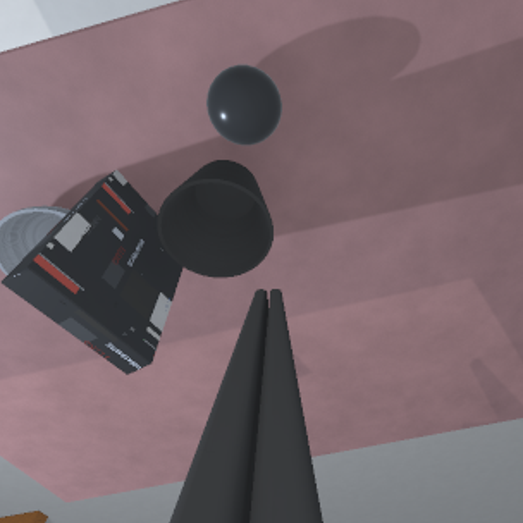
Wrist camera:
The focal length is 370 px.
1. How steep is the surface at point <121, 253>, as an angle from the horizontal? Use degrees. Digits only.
90
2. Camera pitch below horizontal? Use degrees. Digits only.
55
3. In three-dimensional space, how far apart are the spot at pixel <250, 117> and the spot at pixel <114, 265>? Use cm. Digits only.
14.7
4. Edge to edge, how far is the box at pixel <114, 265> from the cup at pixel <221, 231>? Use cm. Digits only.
2.6
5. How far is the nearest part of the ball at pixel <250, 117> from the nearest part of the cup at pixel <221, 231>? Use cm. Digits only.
2.1
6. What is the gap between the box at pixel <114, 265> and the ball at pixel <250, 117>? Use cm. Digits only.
10.5
